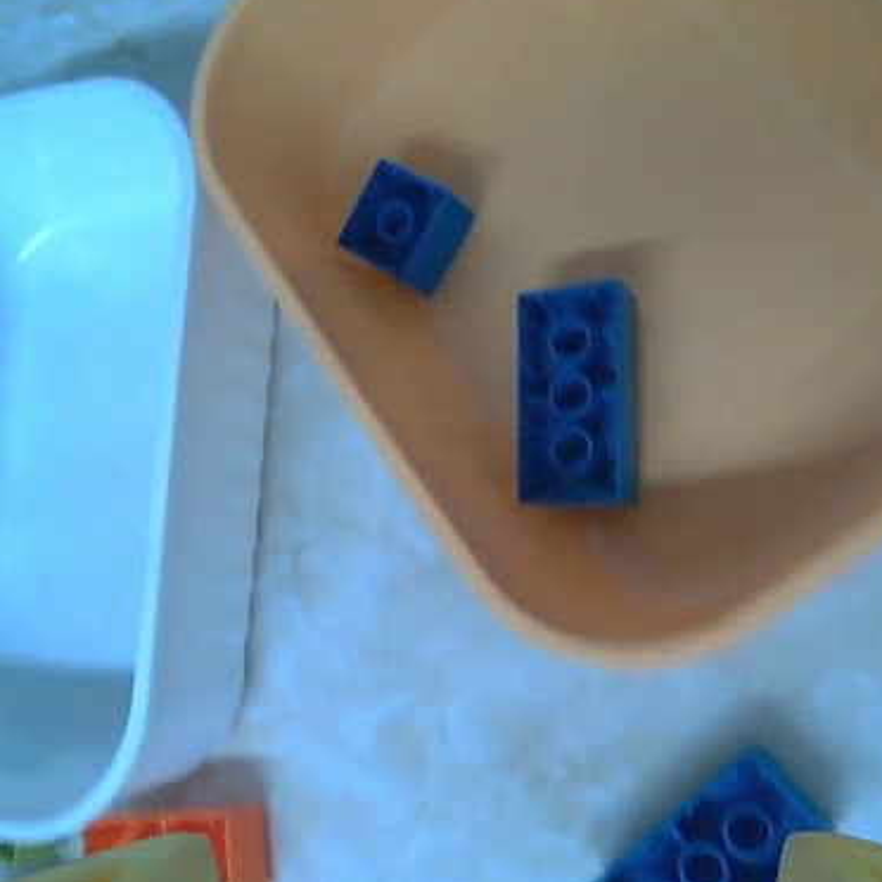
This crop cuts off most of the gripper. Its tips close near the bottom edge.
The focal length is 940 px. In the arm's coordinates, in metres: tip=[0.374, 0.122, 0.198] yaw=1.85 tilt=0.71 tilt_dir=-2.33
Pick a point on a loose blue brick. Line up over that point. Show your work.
Loose blue brick: at (705, 866)
Spot straight below the gripper: (749, 747)
Offset right in the picture ~ -0.012 m
Offset up in the picture ~ -0.032 m
Picture right, in the arm's axes = (cos(yaw), sin(yaw)) = (cos(1.85), sin(1.85)) = (-0.276, 0.961)
Picture up, in the arm's axes = (-sin(yaw), cos(yaw)) = (-0.961, -0.276)
Move = offset right * picture right + offset up * picture up = -0.012 * (-0.276, 0.961) + (-0.032) * (-0.961, -0.276) = (0.034, -0.003) m
Target = tip + move = (0.374, 0.122) + (0.034, -0.003) = (0.408, 0.119) m
Distance to move = sqrt(0.034**2 + (-0.003)**2) = 0.034 m
Lined up already (within 0.02 m)? 0.034 >= 0.02, so no
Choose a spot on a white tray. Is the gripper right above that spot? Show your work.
White tray: at (17, 423)
Spot straight below the gripper: (749, 747)
Offset right in the picture ~ -0.290 m
Offset up in the picture ~ 0.124 m
Picture right, in the arm's axes = (cos(yaw), sin(yaw)) = (cos(1.85), sin(1.85)) = (-0.276, 0.961)
Picture up, in the arm's axes = (-sin(yaw), cos(yaw)) = (-0.961, -0.276)
Move = offset right * picture right + offset up * picture up = -0.290 * (-0.276, 0.961) + 0.124 * (-0.961, -0.276) = (-0.039, -0.313) m
Target = tip + move = (0.374, 0.122) + (-0.039, -0.313) = (0.335, -0.191) m
Distance to move = sqrt((-0.039)**2 + (-0.313)**2) = 0.315 m
Lined up (within 0.02 m)? 0.315 >= 0.02, so no
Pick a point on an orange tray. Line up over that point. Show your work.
Orange tray: at (871, 162)
Spot straight below the gripper: (749, 747)
Offset right in the picture ~ 0.041 m
Offset up in the picture ~ 0.163 m
Picture right, in the arm's axes = (cos(yaw), sin(yaw)) = (cos(1.85), sin(1.85)) = (-0.276, 0.961)
Picture up, in the arm's axes = (-sin(yaw), cos(yaw)) = (-0.961, -0.276)
Move = offset right * picture right + offset up * picture up = 0.041 * (-0.276, 0.961) + 0.163 * (-0.961, -0.276) = (-0.168, -0.006) m
Target = tip + move = (0.374, 0.122) + (-0.168, -0.006) = (0.206, 0.116) m
Distance to move = sqrt((-0.168)**2 + (-0.006)**2) = 0.168 m
Lined up already (within 0.02 m)? 0.168 >= 0.02, so no
